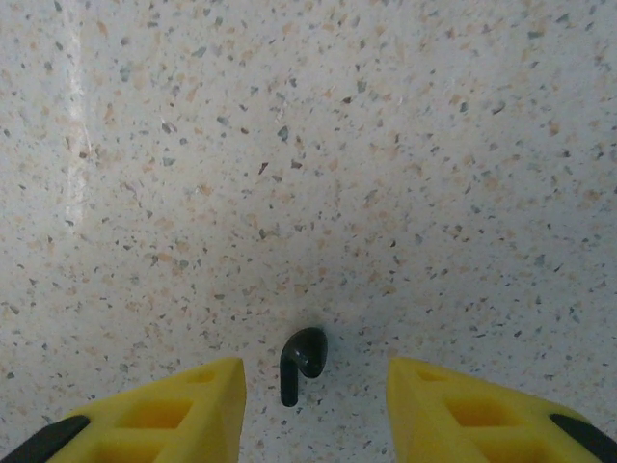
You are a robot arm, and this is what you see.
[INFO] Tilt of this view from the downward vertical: 14 deg
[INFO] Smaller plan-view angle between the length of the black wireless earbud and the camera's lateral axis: 64 deg
